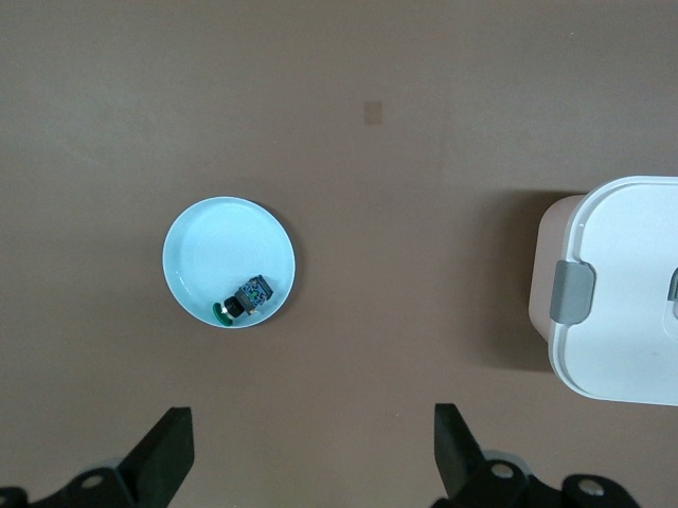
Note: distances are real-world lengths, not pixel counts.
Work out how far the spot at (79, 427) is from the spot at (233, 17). 64.9 cm.
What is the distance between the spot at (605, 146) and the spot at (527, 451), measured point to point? 44.7 cm.
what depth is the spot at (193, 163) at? 56.0 cm.
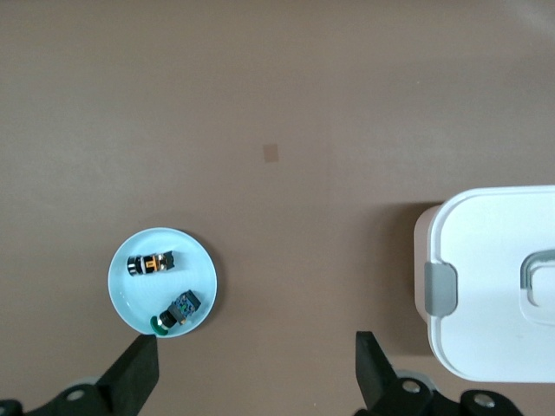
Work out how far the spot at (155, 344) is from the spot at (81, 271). 51.9 cm.
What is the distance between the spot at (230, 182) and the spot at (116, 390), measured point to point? 46.2 cm.
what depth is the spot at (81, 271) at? 58.2 cm.
